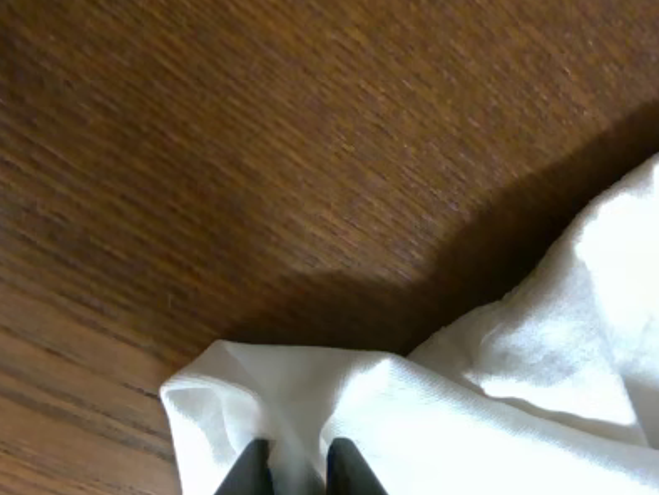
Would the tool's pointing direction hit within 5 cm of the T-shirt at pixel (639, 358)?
No
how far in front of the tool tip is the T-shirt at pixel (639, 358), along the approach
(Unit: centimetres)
~3.8 cm
